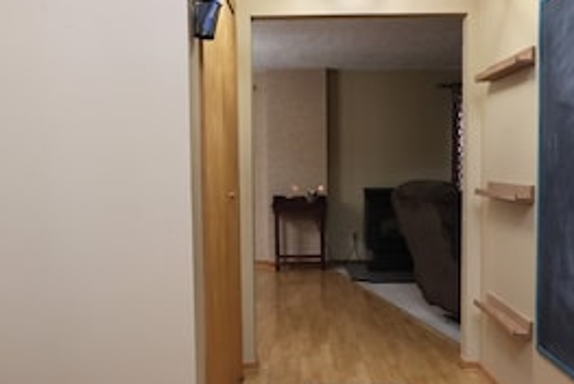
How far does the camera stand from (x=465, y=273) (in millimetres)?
3500

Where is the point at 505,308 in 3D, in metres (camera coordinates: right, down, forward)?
(1.04, 0.56, 2.93)

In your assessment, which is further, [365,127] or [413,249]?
[365,127]

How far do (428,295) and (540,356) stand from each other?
2.27 m

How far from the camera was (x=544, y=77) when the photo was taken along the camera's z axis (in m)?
2.46

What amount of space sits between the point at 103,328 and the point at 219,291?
632mm

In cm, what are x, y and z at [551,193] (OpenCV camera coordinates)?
(104, 0, 243)

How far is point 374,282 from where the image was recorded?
6.10 metres

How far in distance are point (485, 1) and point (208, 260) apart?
2.14 metres

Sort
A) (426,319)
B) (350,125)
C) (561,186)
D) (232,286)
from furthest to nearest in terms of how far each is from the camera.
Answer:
(350,125) → (426,319) → (232,286) → (561,186)

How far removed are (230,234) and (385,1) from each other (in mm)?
1605

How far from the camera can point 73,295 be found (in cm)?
191

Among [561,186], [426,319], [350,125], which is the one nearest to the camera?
[561,186]

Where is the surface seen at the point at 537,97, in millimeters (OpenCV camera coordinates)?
(1039, -394, 2550)

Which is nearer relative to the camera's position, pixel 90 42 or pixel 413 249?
pixel 90 42

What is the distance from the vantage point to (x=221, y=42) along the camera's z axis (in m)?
2.67

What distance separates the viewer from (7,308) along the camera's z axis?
1.92m

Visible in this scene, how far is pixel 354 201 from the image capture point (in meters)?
7.47

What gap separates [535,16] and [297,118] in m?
4.65

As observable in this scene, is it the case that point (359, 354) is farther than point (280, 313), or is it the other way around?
point (280, 313)

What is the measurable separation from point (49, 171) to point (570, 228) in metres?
1.81

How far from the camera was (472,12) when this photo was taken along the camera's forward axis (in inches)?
135

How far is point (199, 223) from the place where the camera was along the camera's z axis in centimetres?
202
